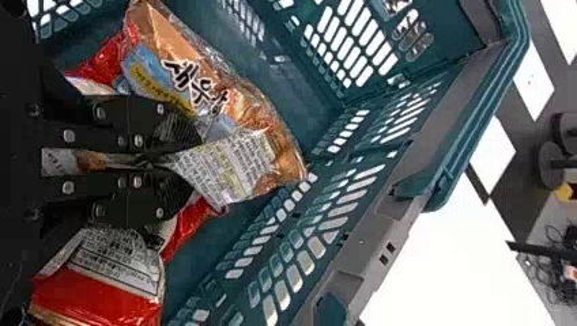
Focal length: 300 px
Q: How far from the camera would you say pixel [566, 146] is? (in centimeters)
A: I'd estimate 192.5 centimeters.
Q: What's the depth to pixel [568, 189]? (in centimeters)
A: Roughly 191.6 centimeters.
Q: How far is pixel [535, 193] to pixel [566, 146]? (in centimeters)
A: ~43.4 centimeters
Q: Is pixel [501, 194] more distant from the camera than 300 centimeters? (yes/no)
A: no
